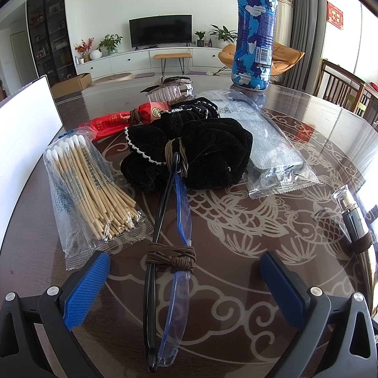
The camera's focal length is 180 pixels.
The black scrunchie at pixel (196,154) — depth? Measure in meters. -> About 0.11 m.
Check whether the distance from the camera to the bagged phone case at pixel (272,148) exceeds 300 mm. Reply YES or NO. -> NO
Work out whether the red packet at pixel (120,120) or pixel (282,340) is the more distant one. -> The red packet at pixel (120,120), it's more distant.
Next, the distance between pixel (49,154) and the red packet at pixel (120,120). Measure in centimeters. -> 9 cm or so.
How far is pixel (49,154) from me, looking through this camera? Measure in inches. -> Roughly 5 in.
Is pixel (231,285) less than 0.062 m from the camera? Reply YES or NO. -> NO
